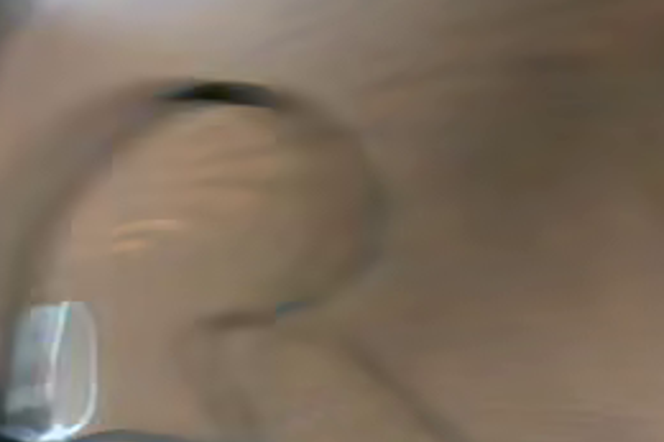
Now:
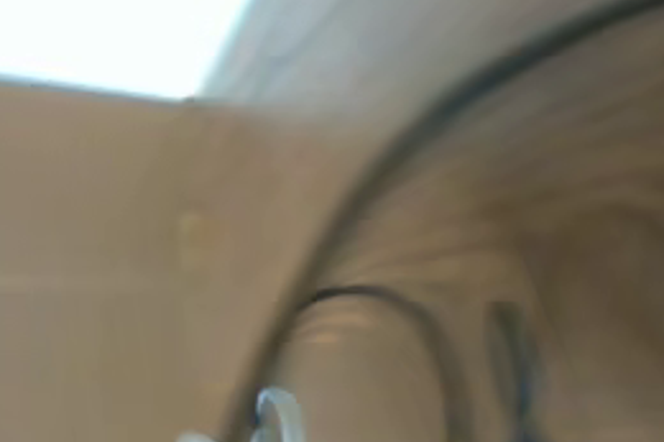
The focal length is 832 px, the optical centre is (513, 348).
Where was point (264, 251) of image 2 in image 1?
[58, 153]
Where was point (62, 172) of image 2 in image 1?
out of view
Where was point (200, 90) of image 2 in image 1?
out of view
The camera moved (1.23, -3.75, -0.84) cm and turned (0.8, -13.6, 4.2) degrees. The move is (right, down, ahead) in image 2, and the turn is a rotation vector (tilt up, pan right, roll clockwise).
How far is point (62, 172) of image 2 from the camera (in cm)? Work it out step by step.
Match in image 1: out of view, so can't triangulate
Depth ≈ 90.3 cm
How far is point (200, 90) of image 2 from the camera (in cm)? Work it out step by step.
Match in image 1: out of view, so can't triangulate
Depth ≈ 91.9 cm
